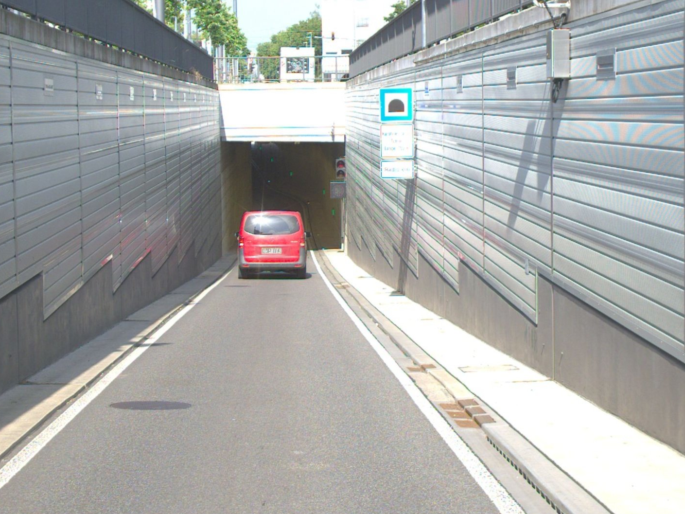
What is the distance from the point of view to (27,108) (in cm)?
1502

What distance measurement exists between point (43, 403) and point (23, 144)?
7.95 ft

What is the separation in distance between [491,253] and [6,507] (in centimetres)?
1256

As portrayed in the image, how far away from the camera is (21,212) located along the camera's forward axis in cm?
1456

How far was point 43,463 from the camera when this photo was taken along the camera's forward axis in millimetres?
10558

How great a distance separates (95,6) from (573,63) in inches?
394

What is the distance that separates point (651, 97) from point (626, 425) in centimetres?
242

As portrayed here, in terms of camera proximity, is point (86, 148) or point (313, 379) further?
point (86, 148)

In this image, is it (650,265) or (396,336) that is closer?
(650,265)

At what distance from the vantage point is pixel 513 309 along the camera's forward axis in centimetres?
1895

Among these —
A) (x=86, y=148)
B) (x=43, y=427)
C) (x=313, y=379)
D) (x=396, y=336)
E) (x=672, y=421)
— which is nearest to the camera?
(x=672, y=421)

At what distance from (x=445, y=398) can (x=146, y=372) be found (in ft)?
12.1

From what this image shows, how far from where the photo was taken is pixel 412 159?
2970 cm

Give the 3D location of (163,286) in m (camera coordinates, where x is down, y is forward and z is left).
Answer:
(0.53, 30.09, 3.24)

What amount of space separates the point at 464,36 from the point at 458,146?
186 centimetres

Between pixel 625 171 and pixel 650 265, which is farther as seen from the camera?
pixel 625 171

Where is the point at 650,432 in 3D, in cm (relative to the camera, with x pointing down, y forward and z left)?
(121, 1169, -215)

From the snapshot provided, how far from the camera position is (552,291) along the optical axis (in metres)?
16.1

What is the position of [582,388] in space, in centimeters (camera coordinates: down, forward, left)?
(114, 1458, -209)

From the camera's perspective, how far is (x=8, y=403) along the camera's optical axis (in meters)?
13.6

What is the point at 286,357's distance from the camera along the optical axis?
743 inches

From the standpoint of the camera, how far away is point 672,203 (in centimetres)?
1090

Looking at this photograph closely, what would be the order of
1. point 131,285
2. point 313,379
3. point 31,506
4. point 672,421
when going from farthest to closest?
1. point 131,285
2. point 313,379
3. point 672,421
4. point 31,506
